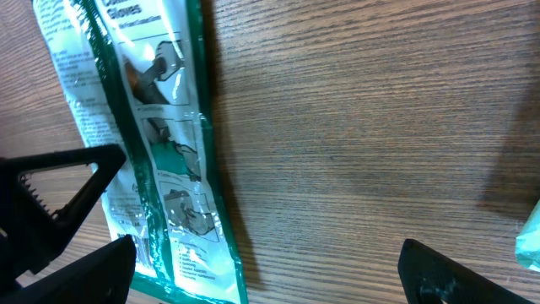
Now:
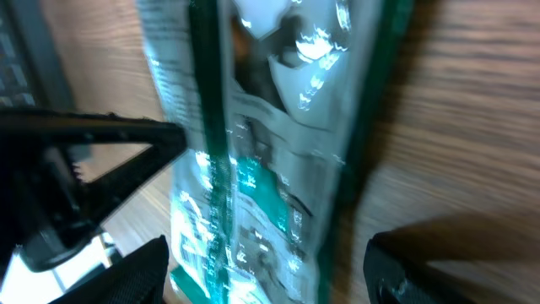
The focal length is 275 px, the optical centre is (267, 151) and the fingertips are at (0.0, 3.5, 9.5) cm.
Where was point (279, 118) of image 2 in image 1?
[166, 108]
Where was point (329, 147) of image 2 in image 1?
[191, 110]
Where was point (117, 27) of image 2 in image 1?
[29, 94]
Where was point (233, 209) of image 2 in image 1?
[156, 186]
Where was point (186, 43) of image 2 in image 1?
[99, 84]
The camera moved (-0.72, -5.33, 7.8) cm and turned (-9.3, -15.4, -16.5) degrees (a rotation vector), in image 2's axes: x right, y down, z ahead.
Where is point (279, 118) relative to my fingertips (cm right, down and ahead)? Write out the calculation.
Same point in image 1: (166, 108)
Lens distortion: small
Corrected for the turn = (166, 108) rotated by (9.3, 15.4, 16.5) degrees = (263, 48)
Shift in y = 48 - 118 = -70 px
Pixels from centre = 48 - 151 = -103 px
Depth = (focal length × move down - pixels from centre × move ahead) / shift = (275 × (-5.33) - (-103) × 7.8) / (-70) = (-1465.75 - (-803.4)) / (-70) = -662.35 / (-70) = 9.5 cm
Right of the camera = (x - centre x) × depth / focal length = (279 - 267) × 9.5 / 275 = 0.4 cm
Down from the camera = (y - centre y) × depth / focal length = (118 - 151) × 9.5 / 275 = -1.1 cm
Offset = (right, down, depth) - fingertips = (0.4, -1.1, 9.5) - (0.0, 3.5, 9.5) = (0.4, -4.6, 0.0) cm
Between the fingers? no
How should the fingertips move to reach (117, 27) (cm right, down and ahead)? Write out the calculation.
Same point in image 1: (29, 94)
Lens distortion: small
Corrected for the turn = (29, 94) rotated by (9.3, 15.4, 16.5) degrees = (153, 9)
Shift in x = 153 - 117 = 36 px
Pixels from centre = 153 - 267 = -114 px
Depth = (focal length × move right - pixels from centre × move ahead) / shift = (275 × (-0.72) - (-114) × 7.8) / 36 = (-198 - (-889.2)) / 36 = 691.2 / 36 = 19.2 cm
Right of the camera ≈ -10.6 cm
Down from the camera ≈ -8.8 cm
Offset = (right, down, depth) - fingertips = (-10.6, -8.8, 19.2) - (0.0, 3.5, 9.5) = (-10.6, -12.3, 9.7) cm
Between the fingers? no
